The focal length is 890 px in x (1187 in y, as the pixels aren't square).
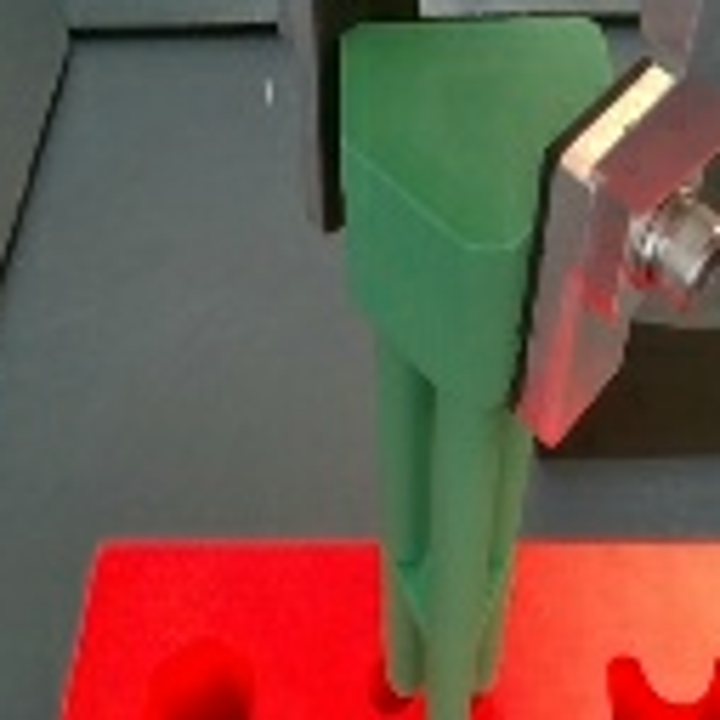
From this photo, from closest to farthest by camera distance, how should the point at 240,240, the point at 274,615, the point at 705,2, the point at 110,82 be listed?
the point at 705,2, the point at 274,615, the point at 240,240, the point at 110,82

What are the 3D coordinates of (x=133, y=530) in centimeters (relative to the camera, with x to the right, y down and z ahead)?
(-9.0, 5.1, 35.3)

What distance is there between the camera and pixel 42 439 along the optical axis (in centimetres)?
38.0

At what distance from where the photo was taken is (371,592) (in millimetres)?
275

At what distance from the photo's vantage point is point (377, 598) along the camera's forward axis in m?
0.273

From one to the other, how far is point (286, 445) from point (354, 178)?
0.242 m

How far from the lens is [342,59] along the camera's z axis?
0.139 m

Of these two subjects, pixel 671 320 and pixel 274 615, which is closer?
pixel 274 615

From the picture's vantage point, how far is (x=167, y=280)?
424mm

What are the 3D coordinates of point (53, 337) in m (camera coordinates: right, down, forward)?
(-0.139, -0.007, 0.410)

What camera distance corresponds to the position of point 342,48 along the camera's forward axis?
14.0cm

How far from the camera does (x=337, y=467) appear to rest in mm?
362

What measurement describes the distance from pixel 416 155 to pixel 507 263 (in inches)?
0.73

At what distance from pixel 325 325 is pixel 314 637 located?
0.506ft

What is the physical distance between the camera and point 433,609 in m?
0.184

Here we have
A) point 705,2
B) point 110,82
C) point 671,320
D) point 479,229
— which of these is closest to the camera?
point 705,2

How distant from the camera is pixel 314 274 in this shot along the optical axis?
421mm

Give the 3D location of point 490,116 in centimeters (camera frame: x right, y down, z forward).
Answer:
(1.9, -2.7, 13.2)

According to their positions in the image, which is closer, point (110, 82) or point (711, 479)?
point (711, 479)

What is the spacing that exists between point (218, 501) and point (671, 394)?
18.0cm

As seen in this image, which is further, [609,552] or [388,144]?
[609,552]

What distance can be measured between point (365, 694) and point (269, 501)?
0.110 metres

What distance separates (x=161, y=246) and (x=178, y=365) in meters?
0.061
